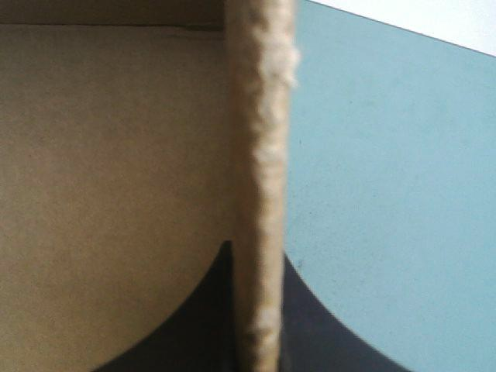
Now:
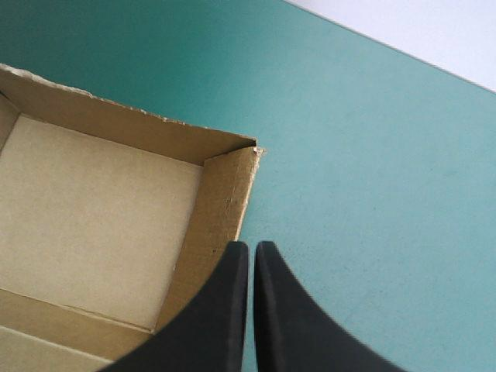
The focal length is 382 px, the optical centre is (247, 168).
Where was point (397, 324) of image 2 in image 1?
[325, 242]
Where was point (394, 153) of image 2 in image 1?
[316, 92]
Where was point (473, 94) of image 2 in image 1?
[386, 31]
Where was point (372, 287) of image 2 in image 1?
[301, 213]
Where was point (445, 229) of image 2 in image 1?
[366, 154]
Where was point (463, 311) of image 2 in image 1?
[387, 224]
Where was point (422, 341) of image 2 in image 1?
[350, 254]
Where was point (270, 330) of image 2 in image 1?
on the gripper
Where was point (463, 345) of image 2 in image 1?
[388, 254]
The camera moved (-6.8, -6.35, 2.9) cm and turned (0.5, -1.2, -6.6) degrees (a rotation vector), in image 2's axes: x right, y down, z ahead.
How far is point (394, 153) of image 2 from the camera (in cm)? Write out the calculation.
Match in image 1: (316, 92)
Lens distortion: small
With the camera's turn undone = (316, 92) rotated by (-0.5, 1.2, 6.6) degrees = (332, 104)
Parallax in x = 332 - 394 = -62 px
Pixels from centre = 332 - 247 = 85 px
Depth = (focal length × move right - pixels from centre × move ahead) / parallax = (382 × (-6.8) - 85 × 2.9) / (-62) = (-2597.6 - 246.5) / (-62) = -2844.1 / (-62) = 45.9 cm
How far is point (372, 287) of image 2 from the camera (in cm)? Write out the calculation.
Match in image 1: (301, 213)
Lens distortion: small
With the camera's turn undone = (301, 213) rotated by (-0.5, 1.2, 6.6) degrees = (303, 223)
Parallax in x = 303 - 372 = -69 px
Pixels from centre = 303 - 247 = 56 px
Depth = (focal length × move right - pixels from centre × move ahead) / parallax = (382 × (-6.8) - 56 × 2.9) / (-69) = (-2597.6 - 162.4) / (-69) = -2760 / (-69) = 40.0 cm
